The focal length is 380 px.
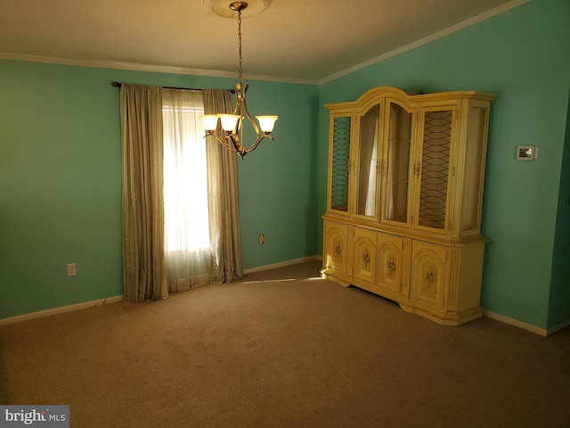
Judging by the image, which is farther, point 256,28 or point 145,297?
point 145,297

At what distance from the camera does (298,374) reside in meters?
2.57

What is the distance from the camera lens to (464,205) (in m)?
3.19

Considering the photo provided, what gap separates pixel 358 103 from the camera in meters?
3.88

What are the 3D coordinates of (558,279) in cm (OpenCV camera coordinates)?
(213, 51, 298)

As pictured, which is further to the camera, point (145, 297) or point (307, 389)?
point (145, 297)

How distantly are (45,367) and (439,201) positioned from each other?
3.28 meters

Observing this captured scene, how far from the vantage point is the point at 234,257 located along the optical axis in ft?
14.8

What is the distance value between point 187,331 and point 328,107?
2698 mm

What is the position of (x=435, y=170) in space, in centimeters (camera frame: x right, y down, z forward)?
(129, -37, 330)

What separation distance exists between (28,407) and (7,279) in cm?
162

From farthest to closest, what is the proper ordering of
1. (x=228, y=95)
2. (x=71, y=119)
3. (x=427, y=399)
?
(x=228, y=95) → (x=71, y=119) → (x=427, y=399)

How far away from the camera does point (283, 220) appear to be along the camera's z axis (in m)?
5.03

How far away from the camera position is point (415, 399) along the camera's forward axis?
2.28 m

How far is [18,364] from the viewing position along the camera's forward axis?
2742 millimetres

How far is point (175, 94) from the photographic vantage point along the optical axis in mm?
4004

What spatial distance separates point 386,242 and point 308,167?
1833mm

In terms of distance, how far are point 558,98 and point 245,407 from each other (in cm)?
299

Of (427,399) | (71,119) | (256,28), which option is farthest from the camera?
(71,119)

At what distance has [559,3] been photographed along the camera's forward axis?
8.75 ft

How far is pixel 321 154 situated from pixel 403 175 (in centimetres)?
174

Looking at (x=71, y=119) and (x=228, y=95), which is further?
(x=228, y=95)

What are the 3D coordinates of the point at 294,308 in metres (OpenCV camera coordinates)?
(0.09, 0.90, 3.66)
